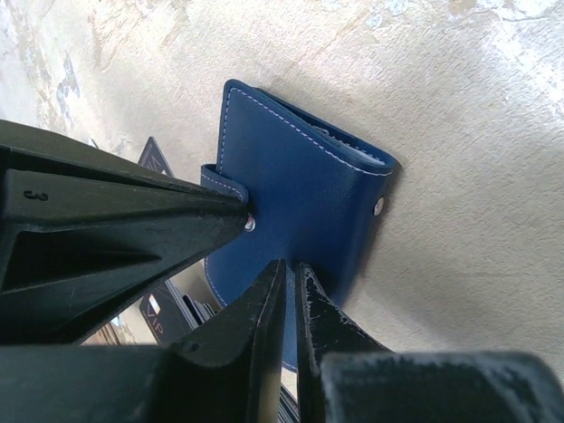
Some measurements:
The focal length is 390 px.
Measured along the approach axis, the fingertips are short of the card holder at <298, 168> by 0.9 inches.
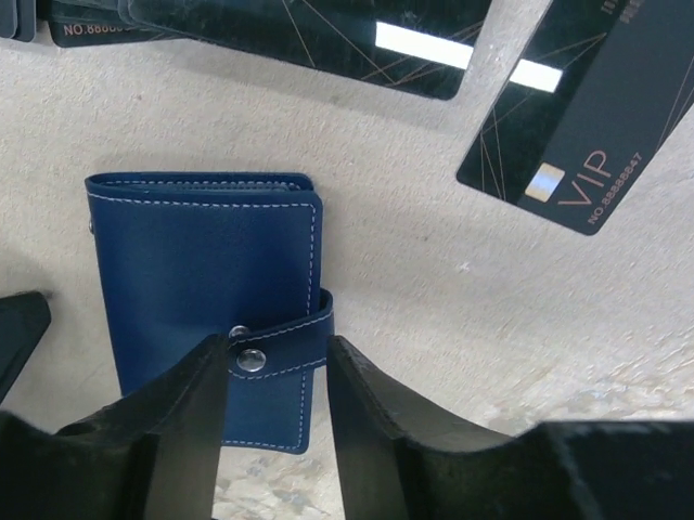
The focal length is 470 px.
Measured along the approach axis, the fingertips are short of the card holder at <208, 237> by 0.9 inches.
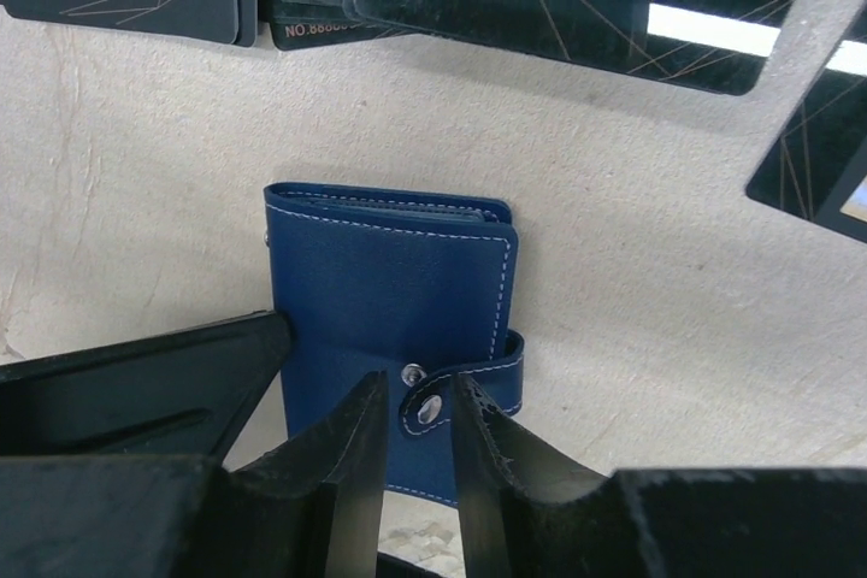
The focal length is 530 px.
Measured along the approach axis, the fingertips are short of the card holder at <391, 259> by 1.0 inches.
